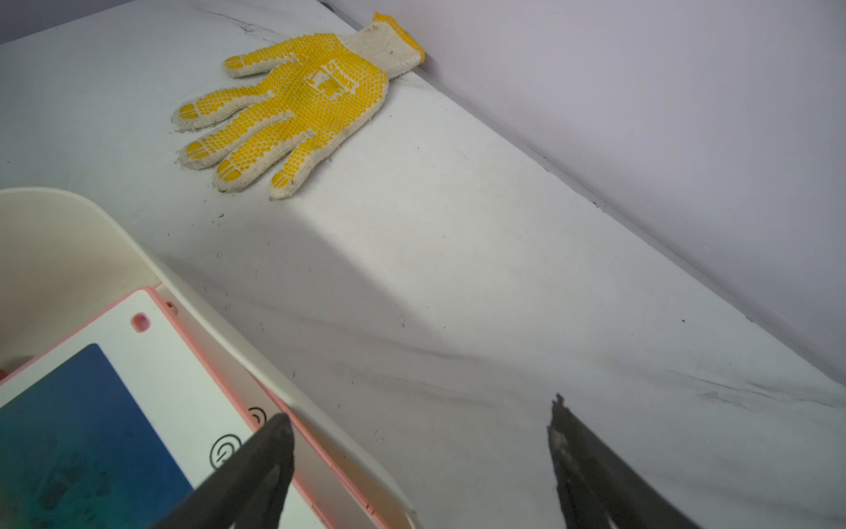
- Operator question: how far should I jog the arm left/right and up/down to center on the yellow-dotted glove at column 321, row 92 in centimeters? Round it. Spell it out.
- left nine centimetres / up nine centimetres
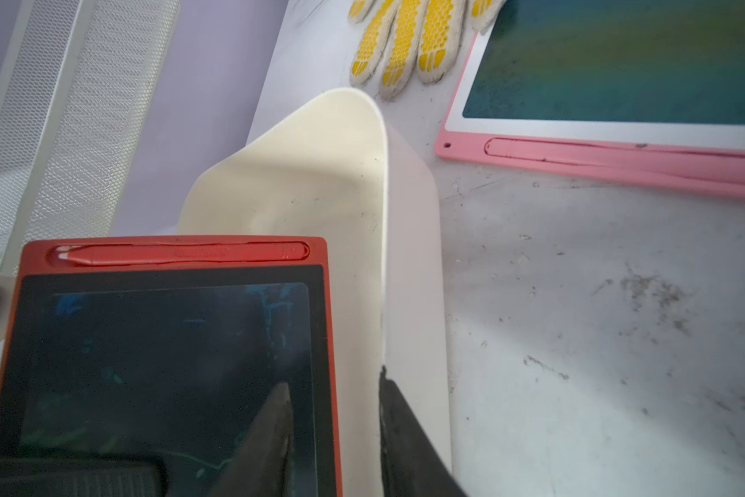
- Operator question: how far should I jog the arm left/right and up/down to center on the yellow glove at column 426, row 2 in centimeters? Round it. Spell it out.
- right seven centimetres / up thirteen centimetres
